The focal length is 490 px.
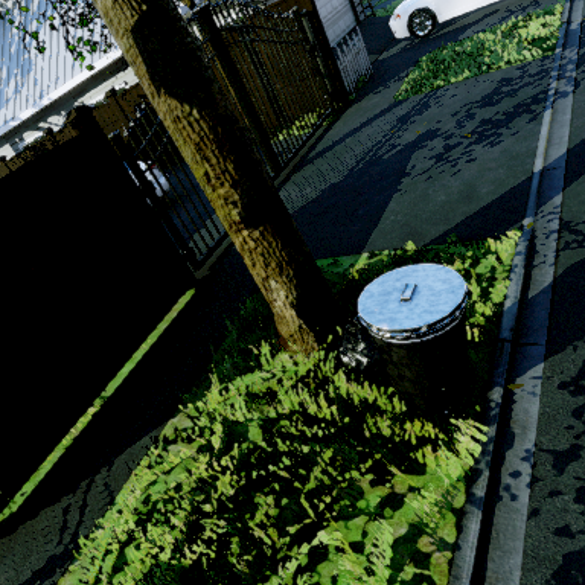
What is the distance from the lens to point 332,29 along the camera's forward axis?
624 inches

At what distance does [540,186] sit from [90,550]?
5515mm

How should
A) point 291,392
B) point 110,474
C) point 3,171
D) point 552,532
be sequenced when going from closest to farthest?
point 552,532 → point 291,392 → point 110,474 → point 3,171

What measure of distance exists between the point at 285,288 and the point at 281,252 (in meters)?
0.33

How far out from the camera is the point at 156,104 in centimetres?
356

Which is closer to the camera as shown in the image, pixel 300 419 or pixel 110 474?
pixel 300 419

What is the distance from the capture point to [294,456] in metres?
3.66

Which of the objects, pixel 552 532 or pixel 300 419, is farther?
pixel 300 419

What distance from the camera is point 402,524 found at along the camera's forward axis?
2944 mm

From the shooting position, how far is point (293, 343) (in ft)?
14.9

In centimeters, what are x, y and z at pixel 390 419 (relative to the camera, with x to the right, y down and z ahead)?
(70, 94, 356)

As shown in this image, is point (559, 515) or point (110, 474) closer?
point (559, 515)

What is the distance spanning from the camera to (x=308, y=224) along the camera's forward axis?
23.0 feet

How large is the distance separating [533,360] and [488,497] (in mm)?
1163

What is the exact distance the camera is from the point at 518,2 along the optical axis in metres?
12.4

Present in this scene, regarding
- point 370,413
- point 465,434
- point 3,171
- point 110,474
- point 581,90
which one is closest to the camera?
point 465,434

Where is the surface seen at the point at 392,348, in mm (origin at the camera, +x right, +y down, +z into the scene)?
(612, 365, 3118)

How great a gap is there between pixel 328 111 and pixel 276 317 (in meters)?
7.56

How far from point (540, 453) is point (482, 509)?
535 millimetres

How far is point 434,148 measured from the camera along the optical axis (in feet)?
24.2

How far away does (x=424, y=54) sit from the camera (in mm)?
12150

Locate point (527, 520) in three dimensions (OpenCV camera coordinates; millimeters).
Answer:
(1288, 1273, 2732)

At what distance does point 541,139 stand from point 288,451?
5.10 metres
